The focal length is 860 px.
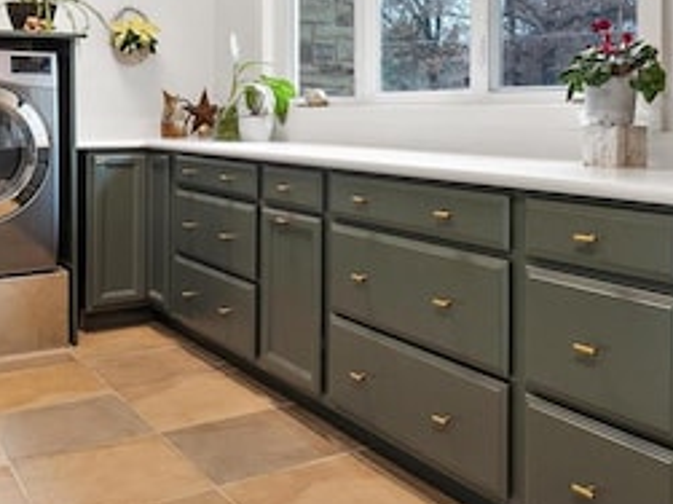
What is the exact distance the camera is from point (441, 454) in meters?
2.29

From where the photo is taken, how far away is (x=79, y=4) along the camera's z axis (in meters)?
4.17

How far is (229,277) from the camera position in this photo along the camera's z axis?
3267 millimetres

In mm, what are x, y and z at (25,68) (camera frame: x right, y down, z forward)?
(-1287, -765, 3497)

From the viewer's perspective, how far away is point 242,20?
4314 millimetres

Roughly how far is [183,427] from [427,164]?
124cm

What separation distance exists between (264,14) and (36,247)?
153cm

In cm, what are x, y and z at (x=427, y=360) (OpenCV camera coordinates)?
(24, 27, 231)

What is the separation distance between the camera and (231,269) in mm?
3248

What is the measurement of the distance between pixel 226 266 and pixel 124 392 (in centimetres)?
57

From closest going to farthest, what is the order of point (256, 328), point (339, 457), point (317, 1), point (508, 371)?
1. point (508, 371)
2. point (339, 457)
3. point (256, 328)
4. point (317, 1)

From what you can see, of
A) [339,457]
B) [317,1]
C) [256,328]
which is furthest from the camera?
[317,1]

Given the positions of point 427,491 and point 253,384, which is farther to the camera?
point 253,384

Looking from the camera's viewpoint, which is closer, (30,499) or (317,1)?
(30,499)

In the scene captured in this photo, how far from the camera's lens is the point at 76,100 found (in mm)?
3979

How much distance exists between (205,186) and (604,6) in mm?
1681

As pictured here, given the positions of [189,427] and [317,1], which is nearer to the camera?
[189,427]

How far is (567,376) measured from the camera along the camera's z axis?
1.91 metres

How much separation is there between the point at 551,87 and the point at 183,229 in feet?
5.46

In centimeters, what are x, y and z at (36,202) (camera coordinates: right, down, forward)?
(-126, -22, 364)

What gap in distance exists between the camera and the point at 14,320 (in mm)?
3643

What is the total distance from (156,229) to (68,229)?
0.38 meters

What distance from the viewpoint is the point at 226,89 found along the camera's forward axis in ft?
15.1
